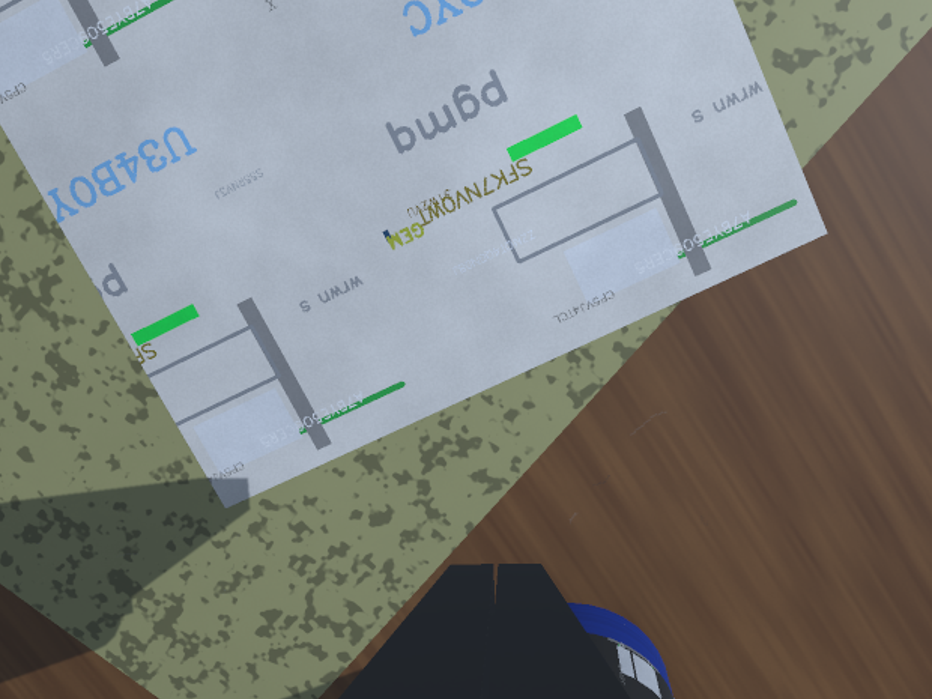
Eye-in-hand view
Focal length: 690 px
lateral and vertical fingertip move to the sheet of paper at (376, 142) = 3.9 cm left, then 7.9 cm up
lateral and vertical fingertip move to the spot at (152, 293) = 11.1 cm left, then 3.3 cm up
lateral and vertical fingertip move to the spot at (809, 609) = 10.0 cm right, then 7.3 cm down
